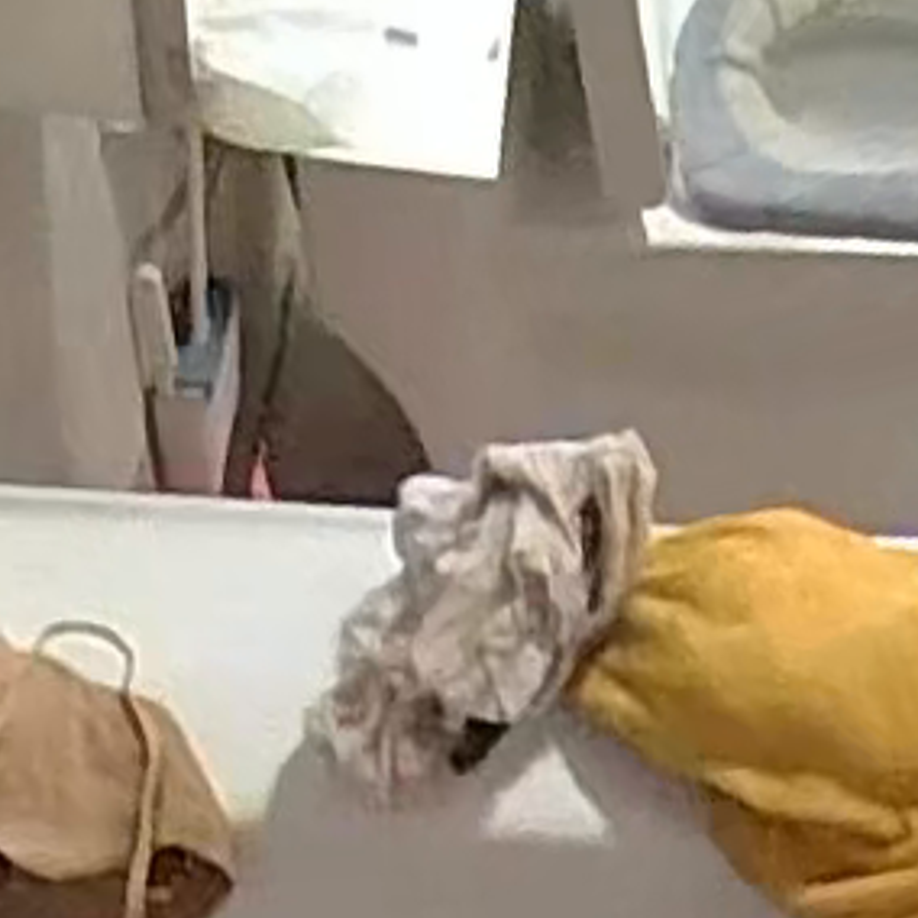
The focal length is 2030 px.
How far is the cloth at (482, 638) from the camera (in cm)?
60.4
